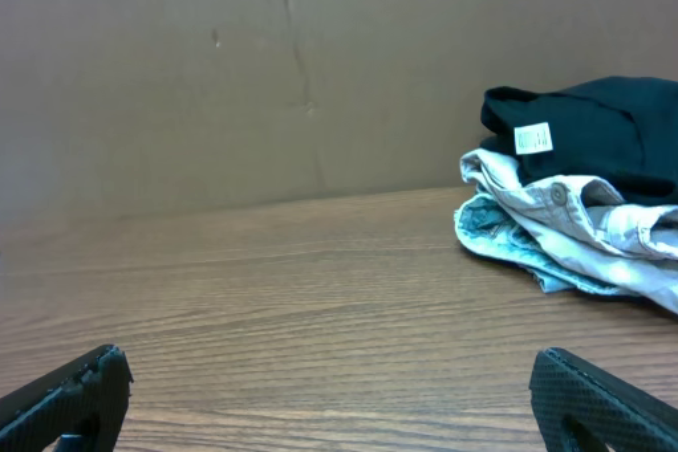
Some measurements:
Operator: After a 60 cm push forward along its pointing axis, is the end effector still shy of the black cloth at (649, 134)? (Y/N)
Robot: N
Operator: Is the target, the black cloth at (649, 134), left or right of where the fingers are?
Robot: right
